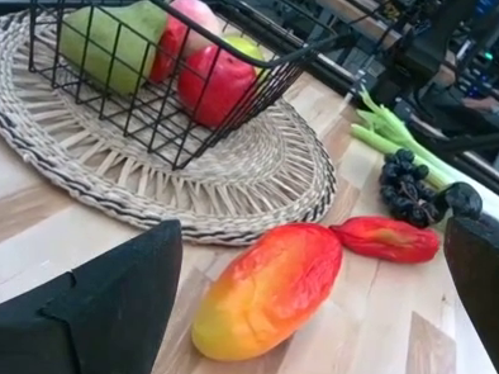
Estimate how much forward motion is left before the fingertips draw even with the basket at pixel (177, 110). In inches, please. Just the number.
12.4
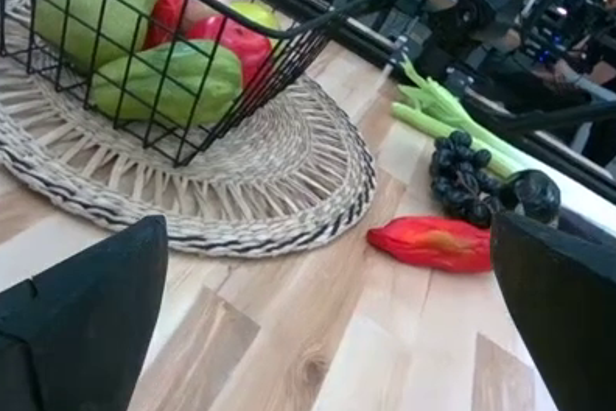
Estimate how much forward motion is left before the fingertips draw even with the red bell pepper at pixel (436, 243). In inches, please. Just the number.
9.4
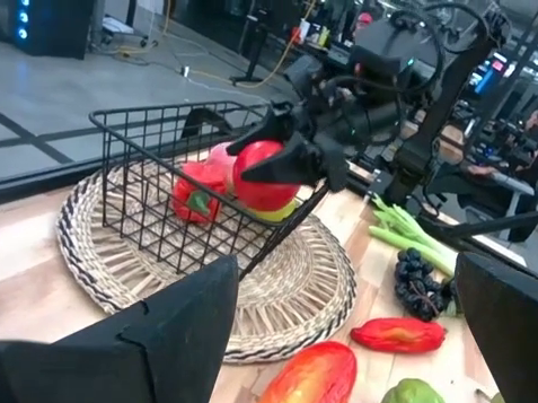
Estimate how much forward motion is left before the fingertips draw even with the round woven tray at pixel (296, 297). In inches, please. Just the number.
11.1
